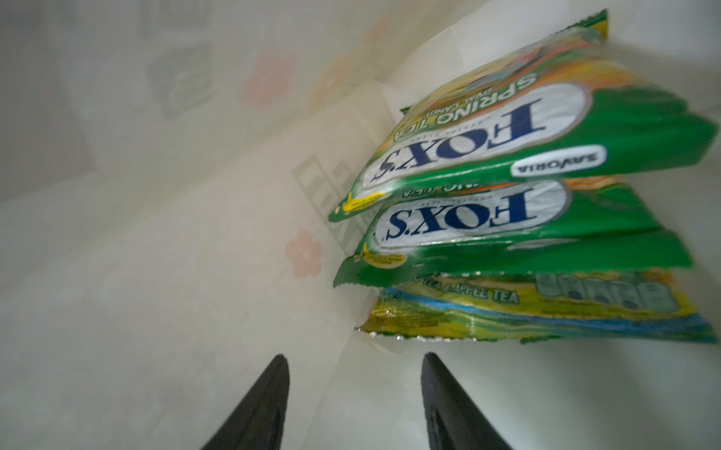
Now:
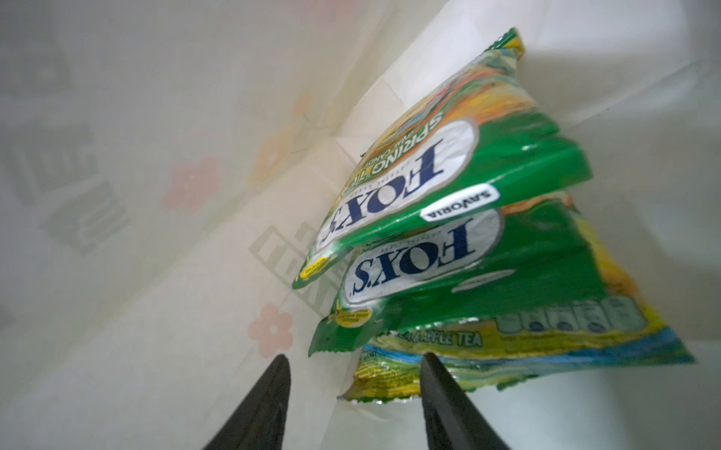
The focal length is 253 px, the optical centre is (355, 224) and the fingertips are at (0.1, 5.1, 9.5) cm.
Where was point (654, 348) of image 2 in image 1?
[684, 327]
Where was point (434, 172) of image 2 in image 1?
[532, 128]
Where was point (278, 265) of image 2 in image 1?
[316, 195]
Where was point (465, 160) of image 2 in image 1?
[574, 121]
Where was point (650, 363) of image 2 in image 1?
[677, 339]
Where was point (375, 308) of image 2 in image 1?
[411, 255]
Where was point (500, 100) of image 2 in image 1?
[613, 72]
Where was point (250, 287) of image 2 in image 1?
[289, 208]
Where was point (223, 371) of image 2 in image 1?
[261, 281]
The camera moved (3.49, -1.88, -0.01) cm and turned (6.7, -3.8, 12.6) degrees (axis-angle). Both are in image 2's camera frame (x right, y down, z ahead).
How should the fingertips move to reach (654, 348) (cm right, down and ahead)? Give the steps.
In image 1: (684, 327)
Lens distortion: small
Corrected for the turn = (684, 327) rotated by (-6.7, 3.8, -12.6) degrees = (770, 286)
Parallax in x = 770 - 654 = 116 px
Pixels from centre = 770 - 355 = 415 px
Depth = (focal length · move right - pixels from centre · move ahead) / parallax = (253 · 3.49 - 415 · (-0.01)) / 116 = (882.97 - (-4.15)) / 116 = 887.12 / 116 = 7.6 cm
Right of the camera ≈ 9.0 cm
Down from the camera ≈ 3.5 cm
From the fingertips = (right, down, depth) - fingertips = (9.0, 3.5, 7.6) - (0.1, 5.1, 9.5) = (8.9, -1.6, -1.9) cm
Between the fingers? no
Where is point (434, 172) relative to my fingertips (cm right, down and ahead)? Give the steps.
In image 1: (532, 128)
Lens distortion: small
Corrected for the turn = (532, 128) rotated by (-6.7, 3.8, -12.6) degrees = (527, 119)
Parallax in x = 527 - 434 = 93 px
Pixels from centre = 527 - 355 = 172 px
Depth = (focal length · move right - pixels from centre · move ahead) / parallax = (253 · 3.49 - 172 · (-0.01)) / 93 = (882.97 - (-1.72)) / 93 = 884.69 / 93 = 9.5 cm
Right of the camera ≈ 3.0 cm
Down from the camera ≈ -1.8 cm
From the fingertips = (right, down, depth) - fingertips = (3.0, -1.8, 9.5) - (0.1, 5.1, 9.5) = (2.9, -6.9, 0.0) cm
Between the fingers? no
